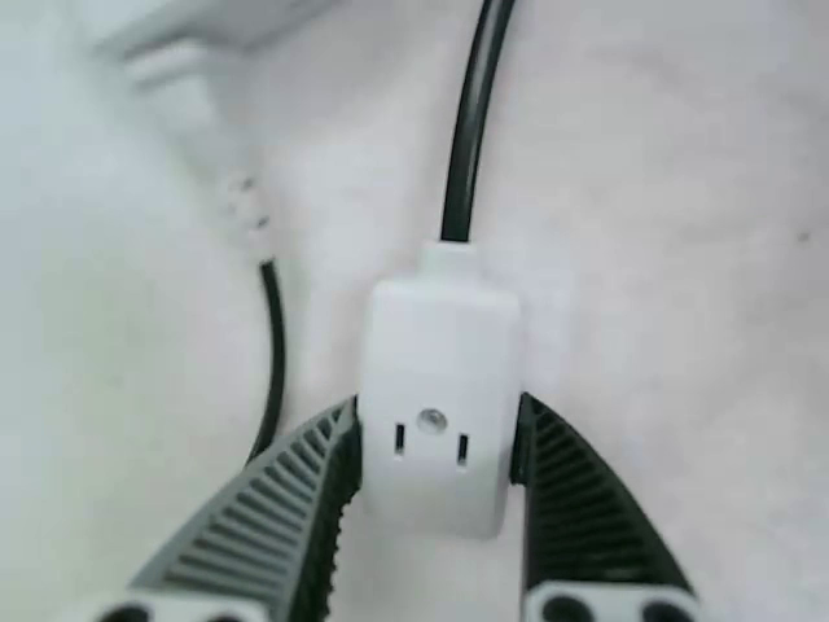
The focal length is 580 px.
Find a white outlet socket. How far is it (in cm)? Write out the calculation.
Location: (435, 363)
Edge pixels: (428, 533), (453, 243)
Apparent size = √((453 - 428)² + (533 - 243)²) = 291 px
Actual size ≈ 5.3 cm
Depth = focal length × actual size / apparent size = 580 × 5.3 / 291 = 10.6 cm
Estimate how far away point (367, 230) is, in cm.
11.8
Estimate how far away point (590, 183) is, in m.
0.109
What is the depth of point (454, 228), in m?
0.102
